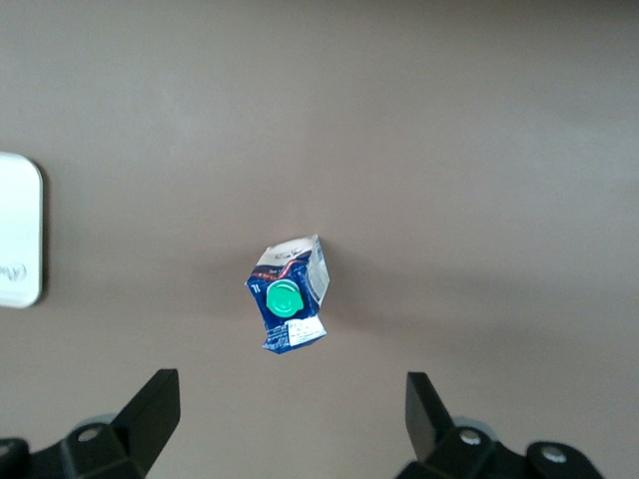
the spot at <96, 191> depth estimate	55 cm
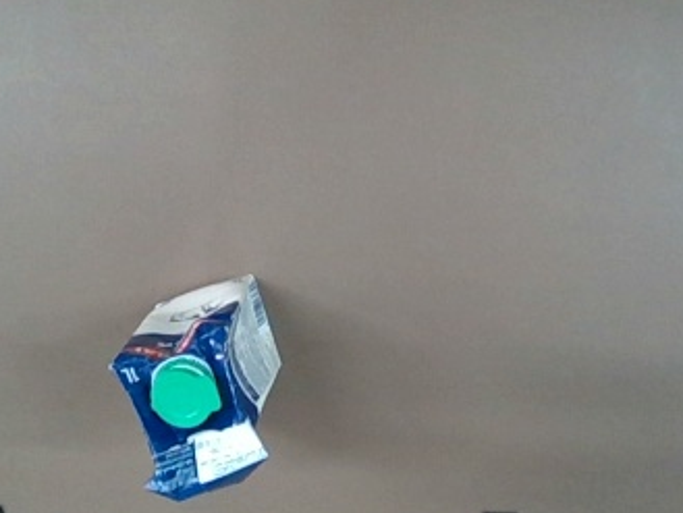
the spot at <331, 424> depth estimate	59 cm
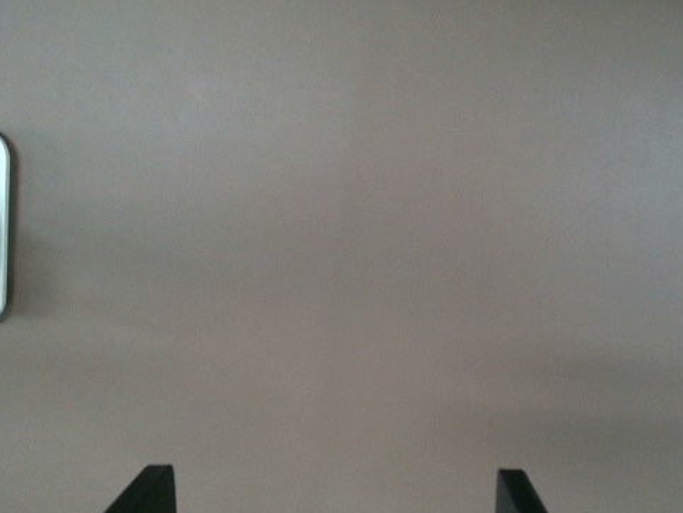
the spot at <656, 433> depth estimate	58 cm
